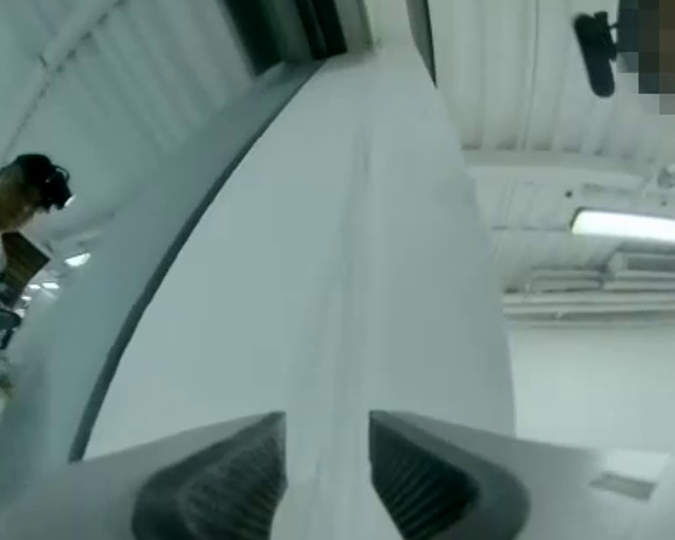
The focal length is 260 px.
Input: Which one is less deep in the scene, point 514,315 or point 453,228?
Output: point 453,228
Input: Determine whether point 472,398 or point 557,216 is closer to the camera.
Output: point 472,398
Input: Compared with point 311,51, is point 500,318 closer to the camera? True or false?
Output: true
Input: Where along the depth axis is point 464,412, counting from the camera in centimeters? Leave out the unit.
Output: 13.9
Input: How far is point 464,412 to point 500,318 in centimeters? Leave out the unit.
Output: 7.1
